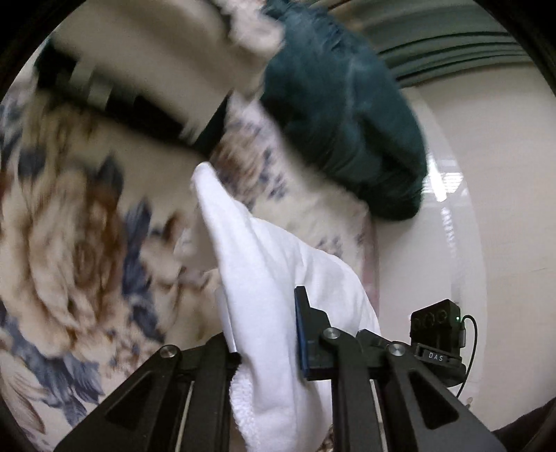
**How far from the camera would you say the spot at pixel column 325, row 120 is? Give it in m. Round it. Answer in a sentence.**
In this image, the depth of the spot at pixel column 325, row 120 is roughly 0.38 m.

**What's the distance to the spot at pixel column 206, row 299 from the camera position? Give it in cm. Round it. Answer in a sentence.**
From the lens, the spot at pixel column 206, row 299 is about 25 cm away.

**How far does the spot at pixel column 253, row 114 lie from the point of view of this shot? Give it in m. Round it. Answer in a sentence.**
The camera sees the spot at pixel column 253, row 114 at a depth of 0.37 m.

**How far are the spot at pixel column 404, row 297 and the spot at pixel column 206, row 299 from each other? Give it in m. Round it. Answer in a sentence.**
The segment joining the spot at pixel column 404, row 297 and the spot at pixel column 206, row 299 has a length of 0.68 m.

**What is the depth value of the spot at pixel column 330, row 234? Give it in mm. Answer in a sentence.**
The distance between the lens and the spot at pixel column 330, row 234 is 508 mm.

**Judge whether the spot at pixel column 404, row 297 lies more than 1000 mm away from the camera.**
no

